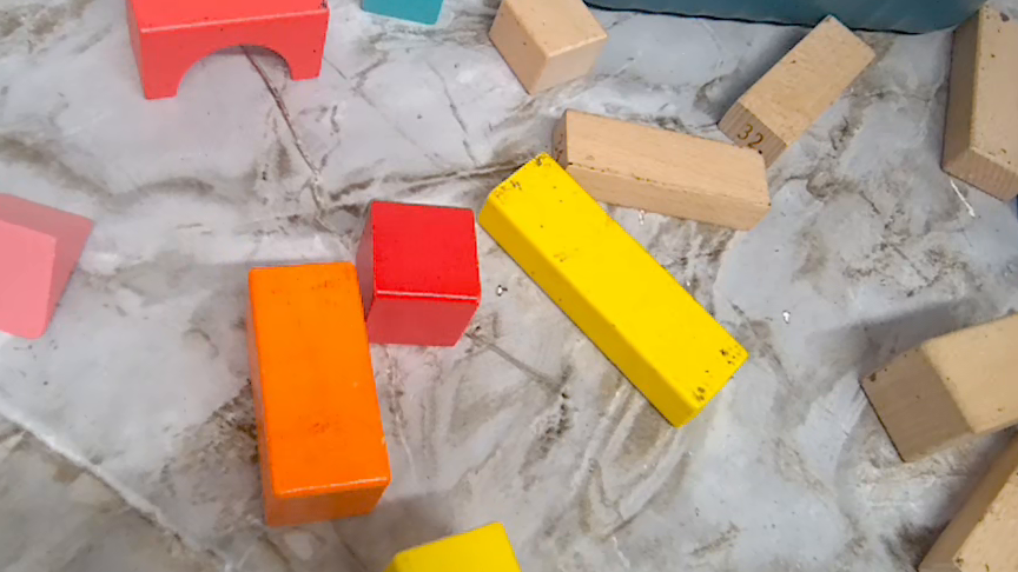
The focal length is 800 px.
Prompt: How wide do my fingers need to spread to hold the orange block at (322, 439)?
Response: 2.8 cm or so.

